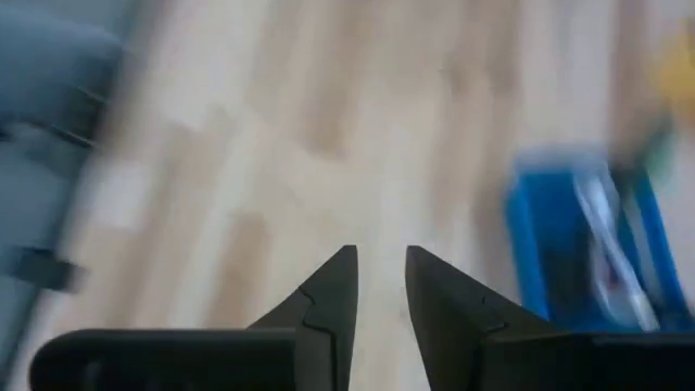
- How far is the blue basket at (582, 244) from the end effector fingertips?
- Roughly 0.273 m.
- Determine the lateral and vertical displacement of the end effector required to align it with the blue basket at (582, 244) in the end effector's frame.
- 0.191 m right and 0.088 m down.
